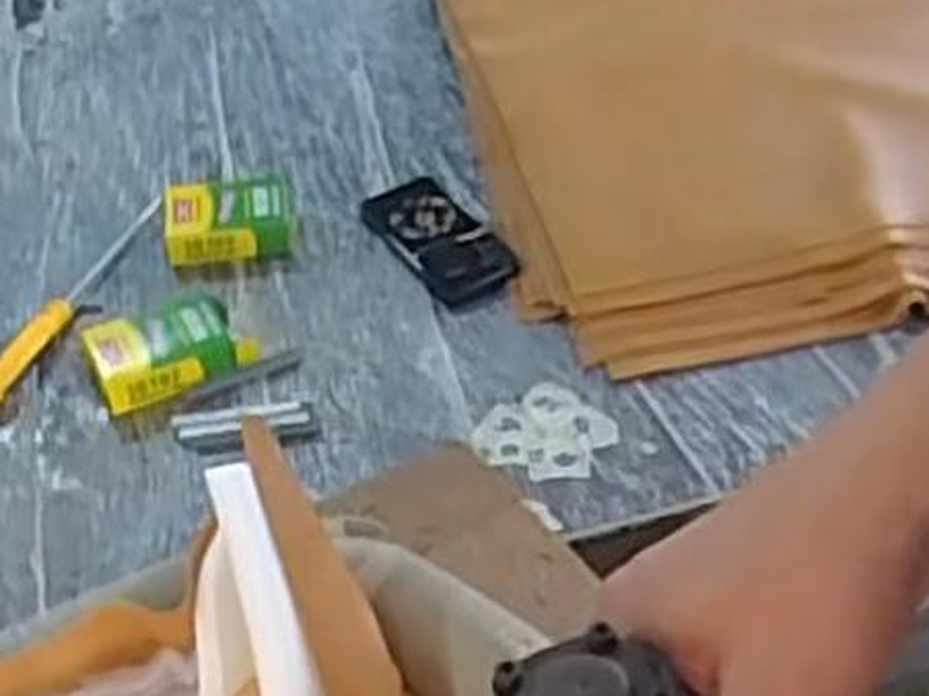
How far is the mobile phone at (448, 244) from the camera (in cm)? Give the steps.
Opposite edges: (394, 186), (496, 298)
Actual size across the line of sight ≈ 13.8 cm
Apparent size = sqrt((496 - 394)^2 + (298 - 186)^2) = 151 px
Focal length ≈ 1530 px
Depth = focal length * actual size / apparent size = 1530 * 13.8 / 151 = 139.8 cm
